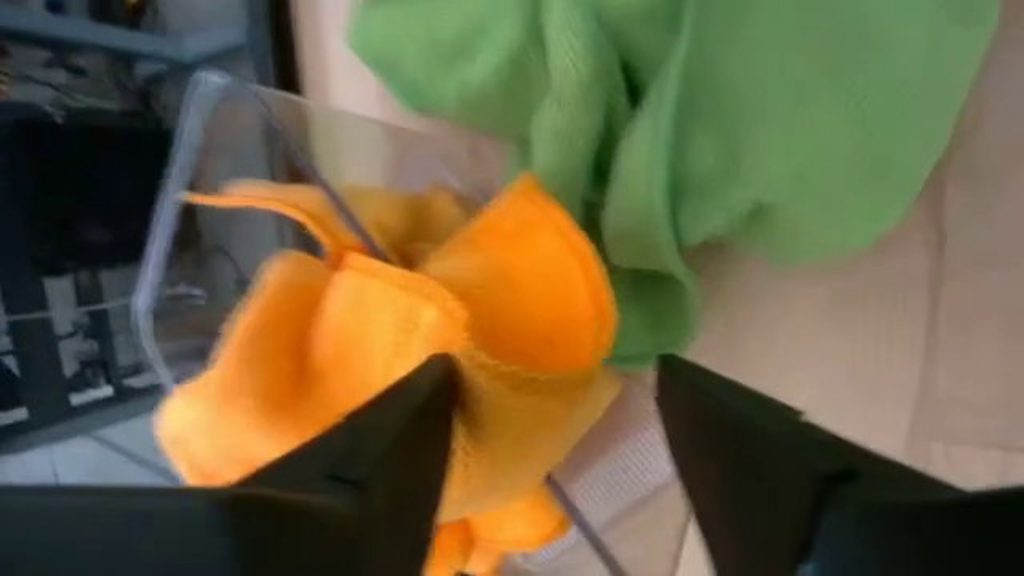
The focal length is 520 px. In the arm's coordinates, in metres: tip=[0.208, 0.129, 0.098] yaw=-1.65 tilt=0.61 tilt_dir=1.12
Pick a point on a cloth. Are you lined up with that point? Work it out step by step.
Cloth: pixel (733, 120)
Where the gripper would land if it went straight down: (564, 383)
Offset right in the picture ≈ 0.020 m
Offset up in the picture ≈ 0.061 m
Picture right, in the arm's axes = (cos(yaw), sin(yaw)) = (cos(-1.65), sin(-1.65)) = (-0.079, -0.997)
Picture up, in the arm's axes = (-sin(yaw), cos(yaw)) = (0.997, -0.079)
Move = offset right × picture right + offset up × picture up = 0.020 × (-0.079, -0.997) + 0.061 × (0.997, -0.079) = (0.059, -0.025) m
New position = tip + move = (0.208, 0.129) + (0.059, -0.025) = (0.267, 0.104) m
Distance to move = √(0.059² + (-0.025)²) = 0.064 m
Lined up (within 0.02 m)? 0.064 ≥ 0.02, so no
